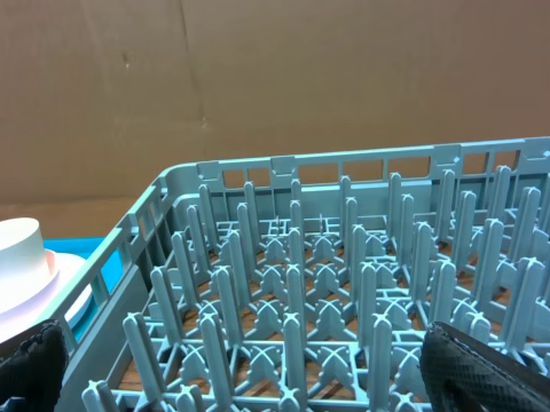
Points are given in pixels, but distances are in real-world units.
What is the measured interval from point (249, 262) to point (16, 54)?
50.2cm

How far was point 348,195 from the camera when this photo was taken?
1.447ft

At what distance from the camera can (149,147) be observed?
1.965 feet

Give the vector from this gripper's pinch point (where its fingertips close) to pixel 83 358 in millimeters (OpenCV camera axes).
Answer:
(-128, 74, 157)

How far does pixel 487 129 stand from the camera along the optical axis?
1.817ft

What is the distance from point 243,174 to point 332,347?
241 millimetres

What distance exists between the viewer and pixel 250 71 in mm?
536

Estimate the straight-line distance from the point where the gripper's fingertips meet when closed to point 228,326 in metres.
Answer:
0.224

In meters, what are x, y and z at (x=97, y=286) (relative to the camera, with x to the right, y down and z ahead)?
(-0.143, 0.065, 0.288)

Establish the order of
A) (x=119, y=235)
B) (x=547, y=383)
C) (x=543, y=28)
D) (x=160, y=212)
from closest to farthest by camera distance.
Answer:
(x=547, y=383) → (x=119, y=235) → (x=160, y=212) → (x=543, y=28)

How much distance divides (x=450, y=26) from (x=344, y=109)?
165mm

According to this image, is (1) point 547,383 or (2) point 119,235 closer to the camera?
(1) point 547,383

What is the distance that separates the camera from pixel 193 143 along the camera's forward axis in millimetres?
592

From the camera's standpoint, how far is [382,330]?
0.215 m

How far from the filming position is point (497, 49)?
50.8 centimetres

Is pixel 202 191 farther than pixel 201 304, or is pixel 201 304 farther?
pixel 202 191

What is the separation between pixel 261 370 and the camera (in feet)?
0.917

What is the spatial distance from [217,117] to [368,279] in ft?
1.264

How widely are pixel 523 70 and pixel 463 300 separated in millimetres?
352

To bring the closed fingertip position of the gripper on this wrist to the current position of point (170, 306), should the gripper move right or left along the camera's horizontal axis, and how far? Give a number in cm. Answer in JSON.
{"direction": "left", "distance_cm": 7.7}

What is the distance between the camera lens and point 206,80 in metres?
0.545

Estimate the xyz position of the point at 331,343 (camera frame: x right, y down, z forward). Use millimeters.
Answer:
(44, 109, 298)

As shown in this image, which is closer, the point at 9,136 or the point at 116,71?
the point at 116,71

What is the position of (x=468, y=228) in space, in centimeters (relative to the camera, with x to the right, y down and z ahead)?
(18.4, 2.1, 37.3)

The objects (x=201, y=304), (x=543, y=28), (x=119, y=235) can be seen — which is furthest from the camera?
(x=543, y=28)

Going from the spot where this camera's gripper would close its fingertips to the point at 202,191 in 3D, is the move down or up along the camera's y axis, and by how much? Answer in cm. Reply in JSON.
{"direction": "up", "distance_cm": 5.2}

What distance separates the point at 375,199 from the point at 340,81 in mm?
190
